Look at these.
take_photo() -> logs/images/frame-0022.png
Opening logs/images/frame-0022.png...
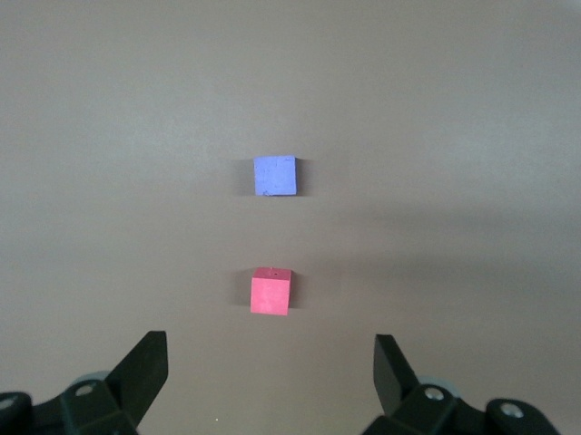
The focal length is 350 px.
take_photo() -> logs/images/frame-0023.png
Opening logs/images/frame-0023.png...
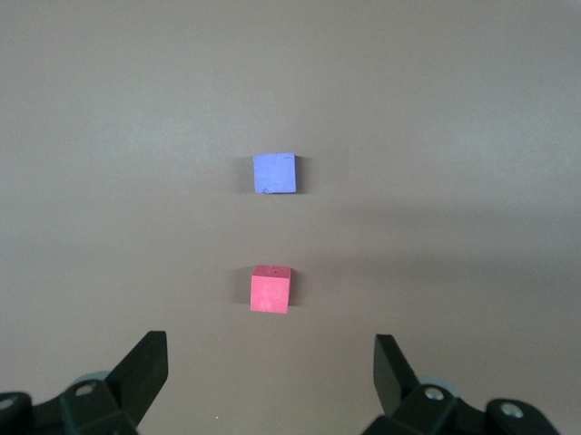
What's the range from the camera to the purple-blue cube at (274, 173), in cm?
53.0

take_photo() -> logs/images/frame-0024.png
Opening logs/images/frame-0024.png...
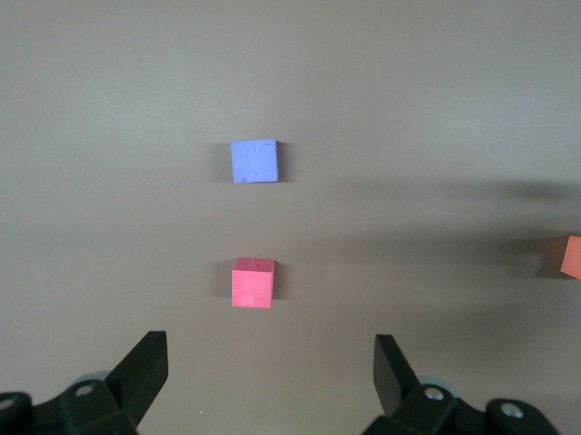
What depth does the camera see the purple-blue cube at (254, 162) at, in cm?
49.2

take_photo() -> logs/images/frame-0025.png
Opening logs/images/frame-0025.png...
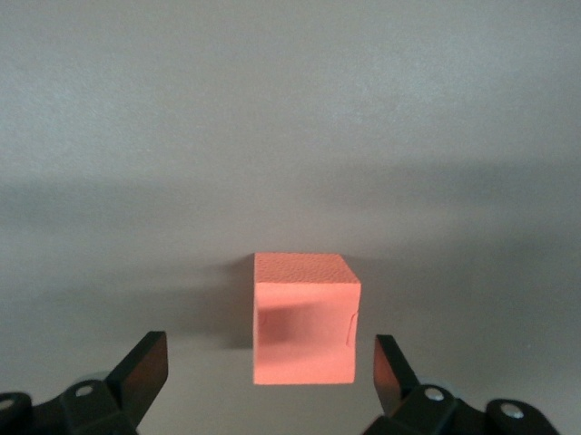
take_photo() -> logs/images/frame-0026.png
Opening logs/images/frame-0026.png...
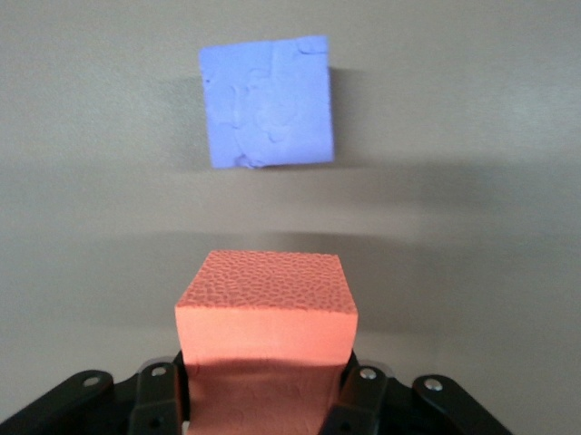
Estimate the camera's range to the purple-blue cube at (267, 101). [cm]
16.9

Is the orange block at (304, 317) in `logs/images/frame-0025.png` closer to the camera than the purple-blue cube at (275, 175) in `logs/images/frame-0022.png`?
Yes

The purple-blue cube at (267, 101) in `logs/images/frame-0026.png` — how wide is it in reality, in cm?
6.0

